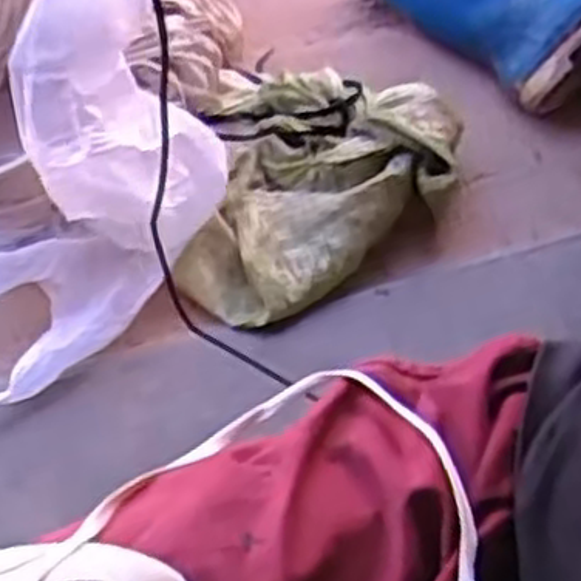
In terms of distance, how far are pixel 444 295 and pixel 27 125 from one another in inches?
17.02

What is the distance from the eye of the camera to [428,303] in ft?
3.468

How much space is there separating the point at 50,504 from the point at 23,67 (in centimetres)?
39.3

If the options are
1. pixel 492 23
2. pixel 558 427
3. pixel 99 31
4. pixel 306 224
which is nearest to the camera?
pixel 558 427

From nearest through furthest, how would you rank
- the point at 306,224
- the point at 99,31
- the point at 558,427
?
the point at 558,427, the point at 99,31, the point at 306,224

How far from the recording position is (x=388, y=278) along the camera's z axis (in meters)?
1.058

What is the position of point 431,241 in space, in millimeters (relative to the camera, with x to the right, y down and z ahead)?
(140, -48, 1080)

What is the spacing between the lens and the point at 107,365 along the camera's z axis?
39.36 inches

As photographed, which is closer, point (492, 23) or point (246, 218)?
point (246, 218)

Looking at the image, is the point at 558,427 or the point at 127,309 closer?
the point at 558,427

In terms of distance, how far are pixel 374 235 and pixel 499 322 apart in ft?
0.496

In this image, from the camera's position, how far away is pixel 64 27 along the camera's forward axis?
92.5cm

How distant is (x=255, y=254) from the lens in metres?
1.038

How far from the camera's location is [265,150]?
1.110 metres

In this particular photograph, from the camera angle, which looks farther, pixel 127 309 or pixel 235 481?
pixel 127 309

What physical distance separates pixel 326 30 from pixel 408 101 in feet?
0.815

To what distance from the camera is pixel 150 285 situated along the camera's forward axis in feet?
3.422

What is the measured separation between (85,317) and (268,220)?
0.203 metres

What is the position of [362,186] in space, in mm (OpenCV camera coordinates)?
(69, -100, 1047)

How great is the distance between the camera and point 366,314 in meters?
1.047

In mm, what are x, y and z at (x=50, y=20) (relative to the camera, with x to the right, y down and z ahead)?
(-206, -231, 913)

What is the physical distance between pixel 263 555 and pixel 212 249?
0.625 meters

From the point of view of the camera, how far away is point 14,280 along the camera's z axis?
3.310ft
